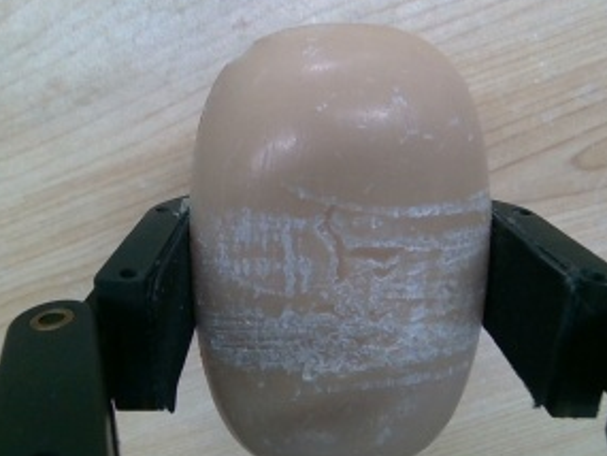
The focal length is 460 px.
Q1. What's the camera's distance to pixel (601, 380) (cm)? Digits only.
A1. 7

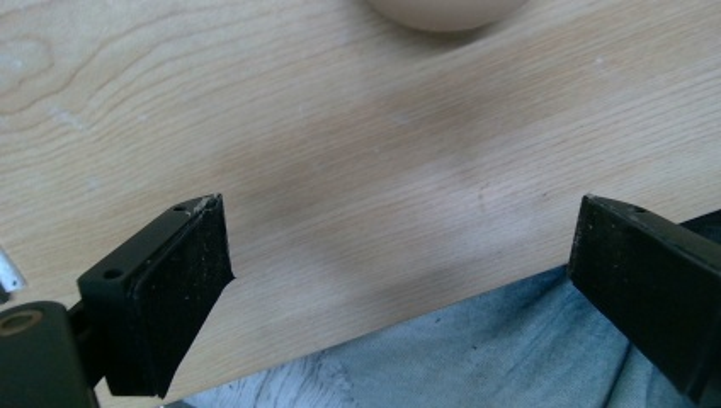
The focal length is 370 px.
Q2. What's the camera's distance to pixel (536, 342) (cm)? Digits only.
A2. 21

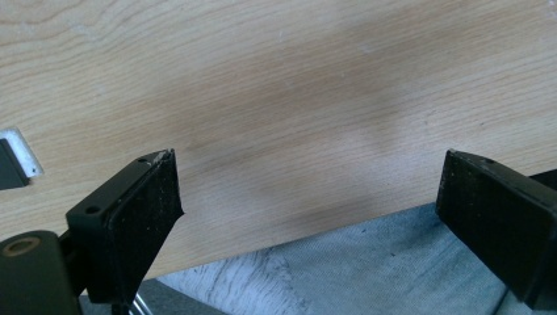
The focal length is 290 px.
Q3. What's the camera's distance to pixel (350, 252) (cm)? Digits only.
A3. 19

